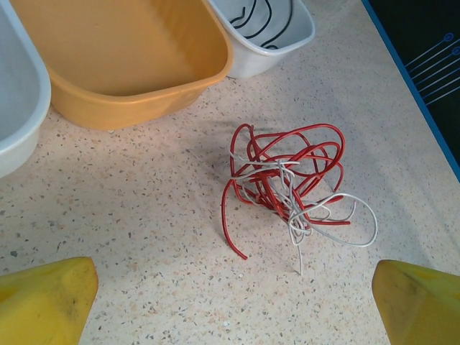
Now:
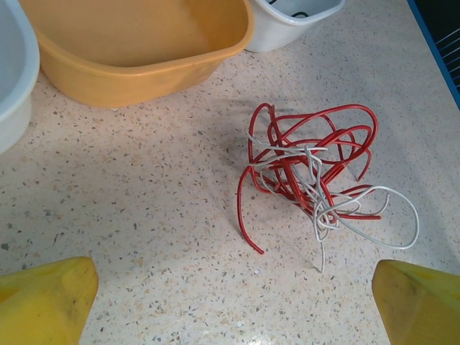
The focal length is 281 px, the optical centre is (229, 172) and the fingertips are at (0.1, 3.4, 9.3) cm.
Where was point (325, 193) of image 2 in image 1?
[297, 201]
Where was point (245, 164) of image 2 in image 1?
[228, 178]
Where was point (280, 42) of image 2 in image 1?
[259, 68]
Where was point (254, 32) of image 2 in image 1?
[234, 62]
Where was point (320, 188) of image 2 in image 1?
[292, 197]
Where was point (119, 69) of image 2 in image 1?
[116, 98]
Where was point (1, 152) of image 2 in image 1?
[12, 170]
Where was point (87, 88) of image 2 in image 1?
[87, 113]
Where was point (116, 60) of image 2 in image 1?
[113, 90]
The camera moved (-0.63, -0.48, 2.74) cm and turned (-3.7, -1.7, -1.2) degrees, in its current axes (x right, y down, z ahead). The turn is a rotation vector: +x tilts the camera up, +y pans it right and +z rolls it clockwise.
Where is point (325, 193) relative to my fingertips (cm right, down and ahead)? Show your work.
Same point in image 1: (297, 201)
Lens distortion: small
Corrected for the turn = (297, 201) rotated by (3.7, 1.7, 1.2) degrees = (305, 184)
Disparity in x = 305 - 325 = -20 px
Pixels from centre = 305 - 229 = 76 px
Depth = (focal length * move right - pixels from centre * move ahead) / disparity = (281 * (-0.63) - 76 * 2.74) / (-20) = (-177.03 - 208.24) / (-20) = -385.27 / (-20) = 19.3 cm
Right of the camera = (x - centre x) * depth / focal length = (325 - 229) * 19.3 / 281 = 6.6 cm
Down from the camera = (y - centre y) * depth / focal length = (193 - 172) * 19.3 / 281 = 1.4 cm
From the fingertips = (right, down, depth) - fingertips = (6.6, 1.4, 19.3) - (0.1, 3.4, 9.3) = (6.5, -2.0, 10.0) cm
If I closed now, would that point be between the fingertips? no
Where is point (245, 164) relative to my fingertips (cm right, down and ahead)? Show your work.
Same point in image 1: (228, 178)
Lens distortion: small
Corrected for the turn = (228, 178) rotated by (3.7, 1.7, 1.2) degrees = (236, 160)
Disparity in x = 236 - 245 = -9 px, too small to triangulate
Depth: about 25.8 cm
Right of the camera = (x - centre x) * depth / focal length = (245 - 229) * 25.8 / 281 = 1.5 cm
Down from the camera = (y - centre y) * depth / focal length = (164 - 172) * 25.8 / 281 = -0.7 cm
From the fingertips = (right, down, depth) - fingertips = (1.5, -0.7, 25.8) - (0.1, 3.4, 9.3) = (1.4, -4.1, 16.5) cm
If I closed now, would that point be between the fingertips? no
